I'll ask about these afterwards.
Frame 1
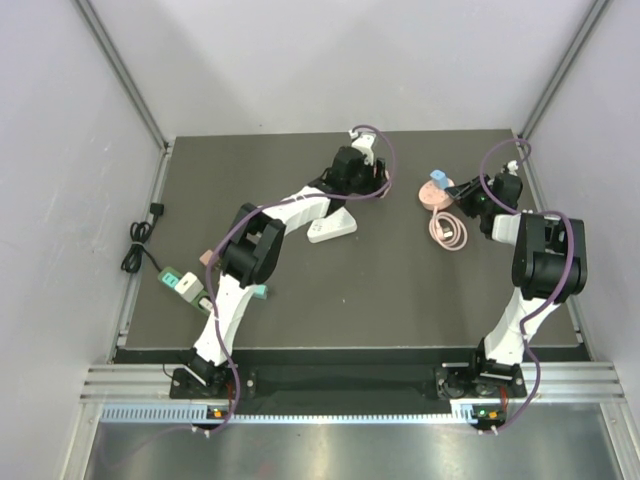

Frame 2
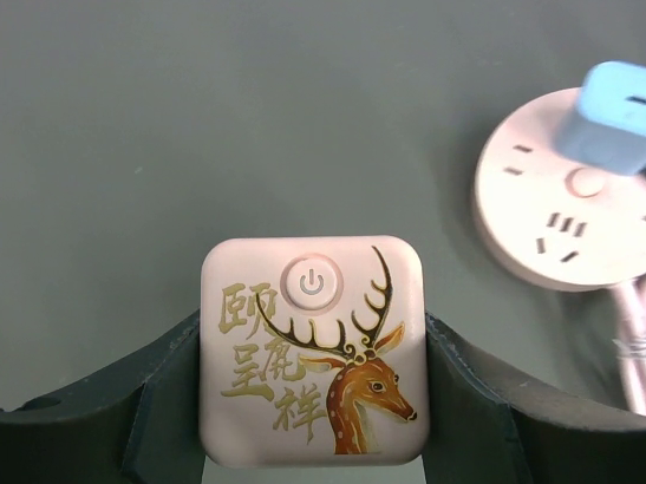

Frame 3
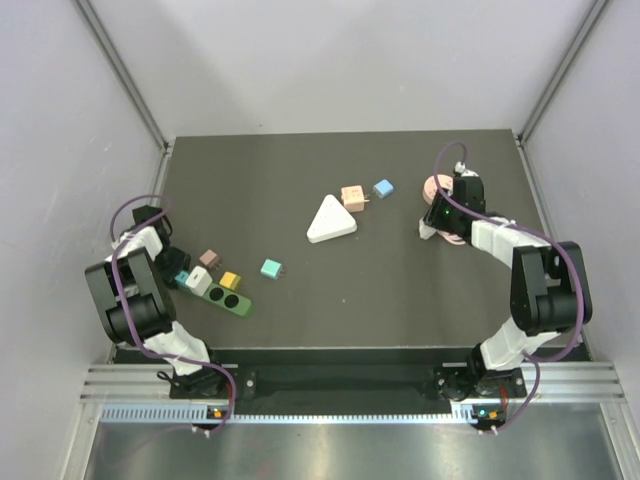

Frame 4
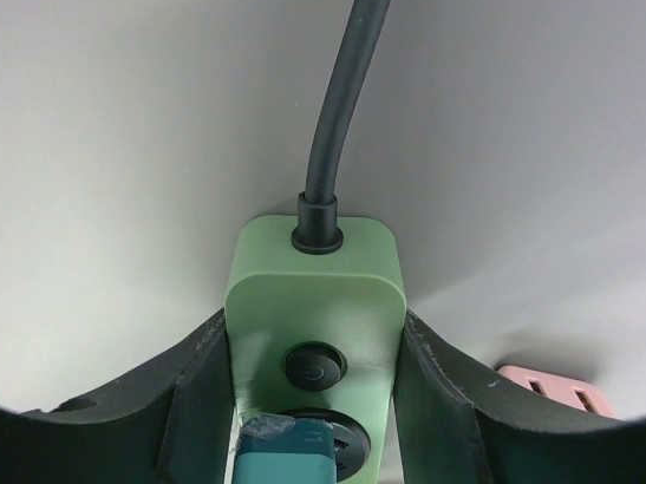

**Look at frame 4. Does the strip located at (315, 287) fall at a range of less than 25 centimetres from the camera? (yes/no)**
yes

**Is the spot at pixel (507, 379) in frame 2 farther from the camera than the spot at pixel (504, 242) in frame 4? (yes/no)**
no

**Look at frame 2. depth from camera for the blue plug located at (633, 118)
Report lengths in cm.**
18.9

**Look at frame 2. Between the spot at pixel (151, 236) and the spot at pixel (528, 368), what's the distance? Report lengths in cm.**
20.5

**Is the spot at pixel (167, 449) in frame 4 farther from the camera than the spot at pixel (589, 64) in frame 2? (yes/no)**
no

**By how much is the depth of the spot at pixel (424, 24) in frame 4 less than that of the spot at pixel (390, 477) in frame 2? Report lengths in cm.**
10.1

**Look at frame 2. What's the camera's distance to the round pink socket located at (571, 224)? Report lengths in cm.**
22.1

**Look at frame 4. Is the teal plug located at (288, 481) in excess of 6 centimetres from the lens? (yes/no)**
yes

